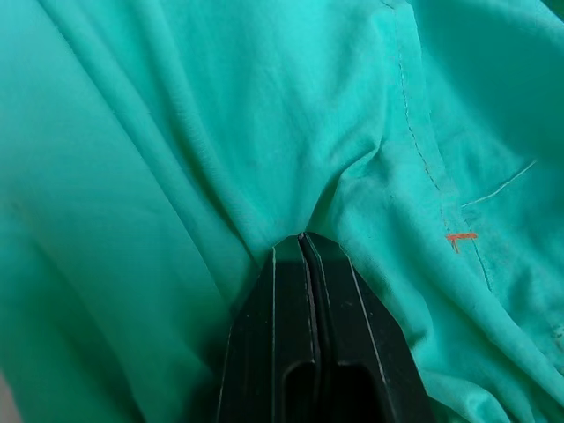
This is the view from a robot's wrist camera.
- In this picture, how far from the camera is the surface at x=42, y=236 in centimeters? Roughly is fine. Reply in plain English.
- It's about 7 cm away.
- Which is nearest the camera out of the surface at x=347, y=88 and the surface at x=141, y=337? Reply in plain English.
- The surface at x=141, y=337 is closest.
- Check whether the distance from the camera to the surface at x=178, y=207 exceeds 20 cm.
- no
- What's the camera's distance to the surface at x=268, y=306 in centimeters? Roughly is fine. Reply in plain English.
- Approximately 7 cm.
- distance from camera to the surface at x=155, y=321 in centimeters? Roughly is fine. Reply in plain English.
- The camera is 7 cm from the surface at x=155, y=321.
- How far off is the surface at x=268, y=306 from the surface at x=141, y=337 in centimeters? Roughly is fine. Reply in plain English.
- Estimated: 3 cm.
- How far does the camera sit from the surface at x=156, y=337 in centimeters? Roughly is fine. Reply in plain English.
- Approximately 7 cm.
